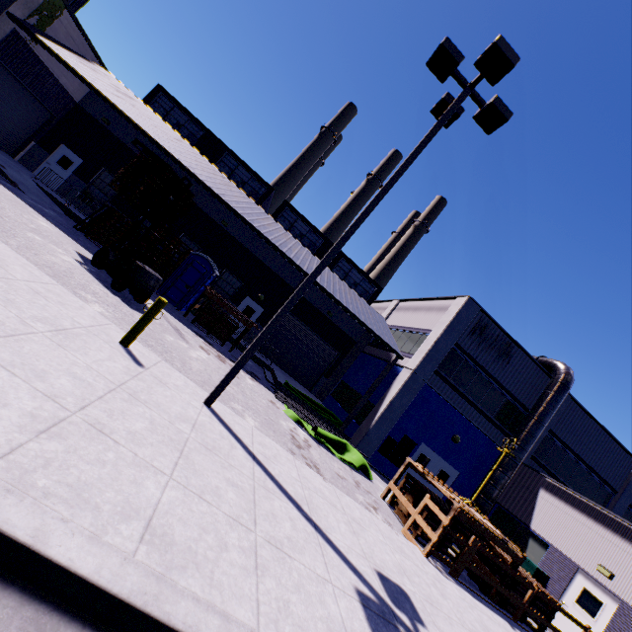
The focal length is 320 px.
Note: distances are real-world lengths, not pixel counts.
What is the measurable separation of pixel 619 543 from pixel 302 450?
43.8 ft

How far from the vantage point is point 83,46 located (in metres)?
17.3

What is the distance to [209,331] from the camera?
607 inches

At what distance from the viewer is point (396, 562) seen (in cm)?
658

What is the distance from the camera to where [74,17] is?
15742 millimetres

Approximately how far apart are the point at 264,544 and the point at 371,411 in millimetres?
13499

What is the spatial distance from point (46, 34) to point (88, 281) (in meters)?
15.7

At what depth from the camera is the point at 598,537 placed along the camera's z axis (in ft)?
42.1

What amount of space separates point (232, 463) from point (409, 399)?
12.7 m

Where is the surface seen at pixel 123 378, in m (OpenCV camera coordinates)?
(-3.10, 1.01, 5.11)

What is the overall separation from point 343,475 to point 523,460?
13.4m

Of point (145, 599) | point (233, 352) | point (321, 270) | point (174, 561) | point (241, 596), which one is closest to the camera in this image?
point (145, 599)

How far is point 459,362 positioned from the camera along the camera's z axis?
17156mm

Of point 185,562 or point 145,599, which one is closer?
point 145,599

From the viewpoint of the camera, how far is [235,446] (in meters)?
5.89

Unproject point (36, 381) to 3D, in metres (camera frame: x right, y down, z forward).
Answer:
(-3.16, 0.74, 3.56)

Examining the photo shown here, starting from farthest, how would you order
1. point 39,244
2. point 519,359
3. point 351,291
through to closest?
point 351,291 → point 519,359 → point 39,244

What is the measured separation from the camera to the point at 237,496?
4.46 m

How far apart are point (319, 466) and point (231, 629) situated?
7.03m

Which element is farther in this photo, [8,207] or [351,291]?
[351,291]

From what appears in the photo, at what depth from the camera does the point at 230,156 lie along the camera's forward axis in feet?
79.7

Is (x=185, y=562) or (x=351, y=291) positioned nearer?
(x=185, y=562)

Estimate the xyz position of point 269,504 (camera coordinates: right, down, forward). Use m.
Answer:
(-0.73, 2.92, 4.91)
